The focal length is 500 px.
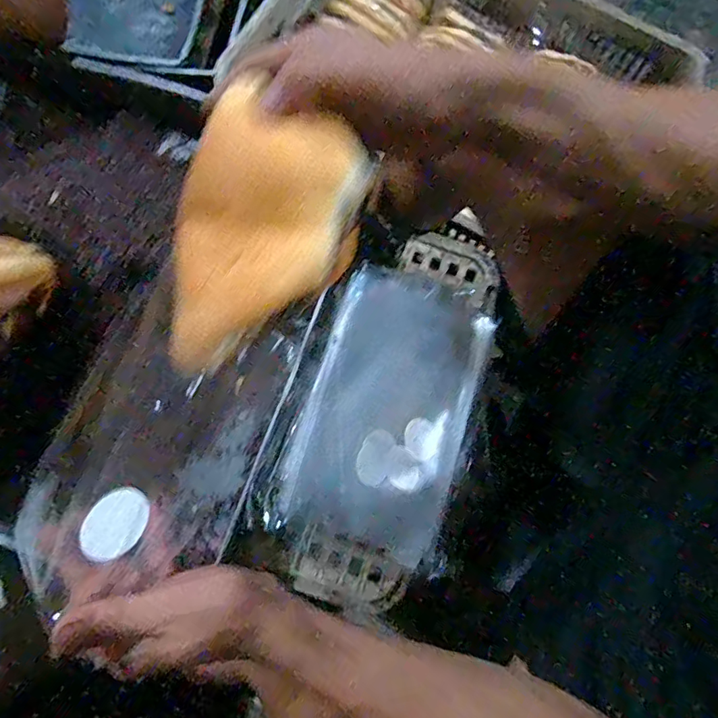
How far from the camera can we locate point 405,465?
471 mm

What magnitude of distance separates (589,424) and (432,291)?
0.196m

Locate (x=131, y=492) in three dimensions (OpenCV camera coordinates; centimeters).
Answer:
(-13.0, 7.6, 28.7)

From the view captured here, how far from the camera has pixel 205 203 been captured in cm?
25.2

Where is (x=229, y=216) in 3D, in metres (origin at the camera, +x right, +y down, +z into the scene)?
(-0.065, -0.071, 0.251)

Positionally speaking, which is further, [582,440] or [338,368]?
[338,368]

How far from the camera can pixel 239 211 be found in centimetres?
25.1

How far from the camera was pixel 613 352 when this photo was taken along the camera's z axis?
0.419 meters

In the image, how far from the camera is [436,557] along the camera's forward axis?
0.448 metres

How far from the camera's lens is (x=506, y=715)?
288 millimetres

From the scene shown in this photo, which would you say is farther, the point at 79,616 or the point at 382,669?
the point at 382,669

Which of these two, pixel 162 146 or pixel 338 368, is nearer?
pixel 338 368

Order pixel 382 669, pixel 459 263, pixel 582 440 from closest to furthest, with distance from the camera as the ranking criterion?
1. pixel 382 669
2. pixel 582 440
3. pixel 459 263

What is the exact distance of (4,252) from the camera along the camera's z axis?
0.424 m

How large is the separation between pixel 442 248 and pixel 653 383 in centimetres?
26.6

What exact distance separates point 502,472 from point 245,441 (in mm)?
254

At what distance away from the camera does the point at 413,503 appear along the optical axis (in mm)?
462

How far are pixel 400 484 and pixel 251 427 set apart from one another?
165mm

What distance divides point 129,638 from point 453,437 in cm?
30.7

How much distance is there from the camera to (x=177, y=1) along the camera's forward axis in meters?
0.909

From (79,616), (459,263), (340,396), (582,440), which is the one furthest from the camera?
(459,263)

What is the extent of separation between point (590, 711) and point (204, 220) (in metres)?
0.347

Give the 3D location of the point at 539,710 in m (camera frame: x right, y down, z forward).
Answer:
(0.103, 0.201, 0.289)
